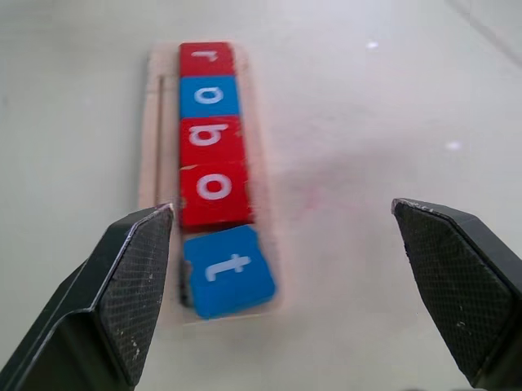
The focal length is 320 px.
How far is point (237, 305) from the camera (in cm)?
12.2
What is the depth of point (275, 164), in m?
0.17
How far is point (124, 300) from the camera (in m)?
0.06
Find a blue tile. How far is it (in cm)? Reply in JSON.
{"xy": [231, 277], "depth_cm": 12.5}
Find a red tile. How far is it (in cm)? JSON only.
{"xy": [201, 59], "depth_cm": 19.5}
